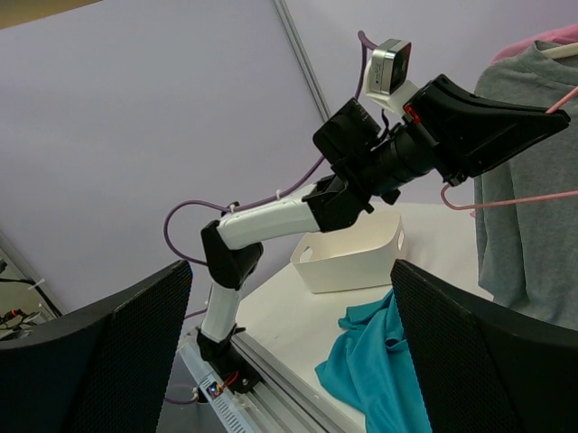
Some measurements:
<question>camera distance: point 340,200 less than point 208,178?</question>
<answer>Yes.</answer>
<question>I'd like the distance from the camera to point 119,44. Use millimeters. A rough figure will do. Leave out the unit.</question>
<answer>927</answer>
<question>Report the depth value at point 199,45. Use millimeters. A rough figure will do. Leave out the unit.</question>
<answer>1037</answer>
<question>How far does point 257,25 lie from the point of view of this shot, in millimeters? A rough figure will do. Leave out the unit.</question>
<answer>1129</answer>
